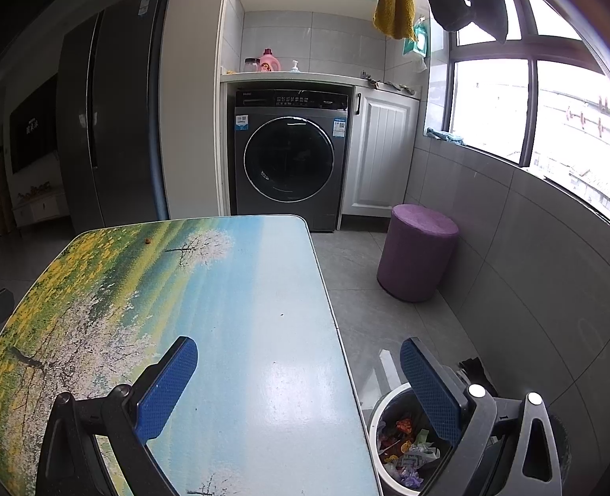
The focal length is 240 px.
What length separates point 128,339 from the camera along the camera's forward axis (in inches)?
8.26

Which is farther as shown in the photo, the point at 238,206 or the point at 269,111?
the point at 238,206

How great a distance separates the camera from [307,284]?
1.053ft

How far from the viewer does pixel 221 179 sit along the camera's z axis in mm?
1280

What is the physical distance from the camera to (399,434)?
40.5 cm

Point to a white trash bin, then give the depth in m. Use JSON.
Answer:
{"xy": [406, 441], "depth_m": 0.387}

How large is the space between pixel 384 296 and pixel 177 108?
4.453ft

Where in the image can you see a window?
(540, 113)

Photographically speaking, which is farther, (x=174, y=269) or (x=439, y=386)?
(x=174, y=269)

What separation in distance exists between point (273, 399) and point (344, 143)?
50.47 inches

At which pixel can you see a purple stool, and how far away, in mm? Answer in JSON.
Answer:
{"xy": [418, 251], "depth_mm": 871}

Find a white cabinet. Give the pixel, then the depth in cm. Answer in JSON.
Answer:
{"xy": [382, 152], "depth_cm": 129.6}

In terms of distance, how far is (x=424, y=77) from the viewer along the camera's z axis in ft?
3.360

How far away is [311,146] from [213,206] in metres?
0.622

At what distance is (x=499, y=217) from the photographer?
0.678 metres

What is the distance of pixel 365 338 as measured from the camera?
81.0 cm

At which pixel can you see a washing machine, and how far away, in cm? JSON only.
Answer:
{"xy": [289, 156], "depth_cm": 123.4}

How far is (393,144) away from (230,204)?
1.038 meters

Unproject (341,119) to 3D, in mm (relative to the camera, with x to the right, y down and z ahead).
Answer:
(192, -683, 1159)

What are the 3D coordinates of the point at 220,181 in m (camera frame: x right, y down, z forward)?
(-0.457, -0.368, 1.241)

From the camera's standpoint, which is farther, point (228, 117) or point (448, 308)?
point (228, 117)

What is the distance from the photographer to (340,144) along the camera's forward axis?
1226 millimetres
